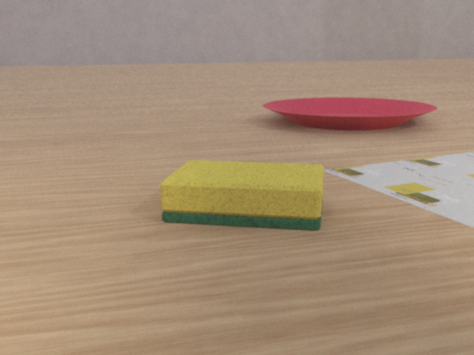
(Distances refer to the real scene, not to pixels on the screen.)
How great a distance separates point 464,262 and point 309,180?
3.50 inches

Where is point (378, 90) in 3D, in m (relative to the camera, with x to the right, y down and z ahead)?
(0.306, -0.189, 1.116)

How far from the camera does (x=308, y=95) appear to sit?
39.94 inches

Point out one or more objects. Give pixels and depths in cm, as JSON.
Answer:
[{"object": "sponge", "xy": [244, 194], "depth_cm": 27.6}]

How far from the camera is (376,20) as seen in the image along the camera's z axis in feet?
10.795

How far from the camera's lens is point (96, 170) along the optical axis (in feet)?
1.357

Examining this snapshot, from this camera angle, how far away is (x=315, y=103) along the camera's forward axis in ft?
2.419

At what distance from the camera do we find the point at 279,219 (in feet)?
0.906

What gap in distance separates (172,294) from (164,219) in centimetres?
8.7

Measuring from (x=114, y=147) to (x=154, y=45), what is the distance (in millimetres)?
2600

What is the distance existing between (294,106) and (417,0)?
9.916 feet

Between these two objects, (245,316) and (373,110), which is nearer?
(245,316)

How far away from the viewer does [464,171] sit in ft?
1.312

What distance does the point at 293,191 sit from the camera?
10.63 inches

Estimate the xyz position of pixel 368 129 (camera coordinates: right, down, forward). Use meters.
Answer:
(0.152, -0.056, 0.593)

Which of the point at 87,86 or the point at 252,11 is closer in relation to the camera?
the point at 87,86

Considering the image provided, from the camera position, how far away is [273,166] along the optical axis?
0.317 metres

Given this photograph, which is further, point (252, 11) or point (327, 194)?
point (252, 11)
